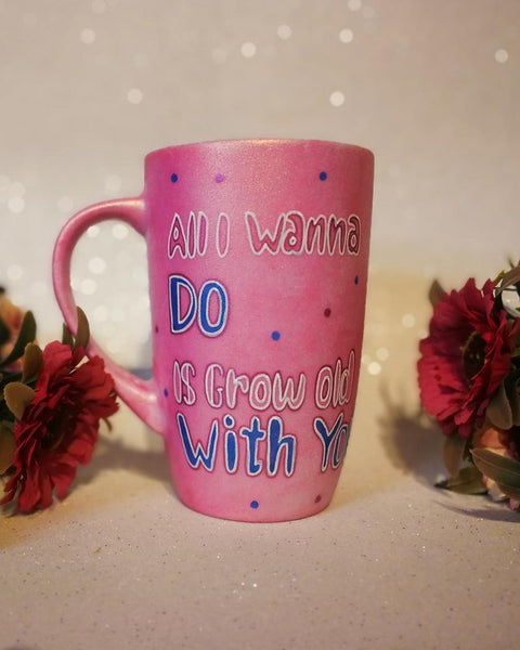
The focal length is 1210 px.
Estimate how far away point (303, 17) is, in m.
0.580
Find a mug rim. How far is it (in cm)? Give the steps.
Position in the image: (258, 142)
Edge pixels: (147, 153), (368, 148)
Span in pixels = √((368 − 147)² + (153 − 148)²) = 221 px
Real span ≈ 8.1 cm
Depth = focal length × real span ÷ span in pixels = 1210 × 8.1 ÷ 221 = 44.3 cm
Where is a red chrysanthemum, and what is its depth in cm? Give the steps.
Position in the image: (464, 358)
Edge pixels: (449, 434), (473, 280)
Span in pixels = √((473 − 449)² + (434 − 280)²) = 156 px
Real span ≈ 6.3 cm
Depth = focal length × real span ÷ span in pixels = 1210 × 6.3 ÷ 156 = 48.9 cm
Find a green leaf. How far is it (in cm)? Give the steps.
Position in the image: (465, 482)
Edge pixels: (436, 483), (481, 481)
Span in pixels = √((481 − 436)² + (483 − 481)²) = 45 px
Real span ≈ 1.9 cm
Depth = focal length × real span ÷ span in pixels = 1210 × 1.9 ÷ 45 = 51.1 cm
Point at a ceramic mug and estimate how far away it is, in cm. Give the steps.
Position in the image: (248, 315)
Edge pixels: (245, 140), (251, 520)
Span in pixels = √((251 − 245)² + (520 − 140)²) = 380 px
Real span ≈ 14.0 cm
Depth = focal length × real span ÷ span in pixels = 1210 × 14.0 ÷ 380 = 44.6 cm
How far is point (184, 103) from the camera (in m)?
0.578
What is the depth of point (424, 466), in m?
0.538
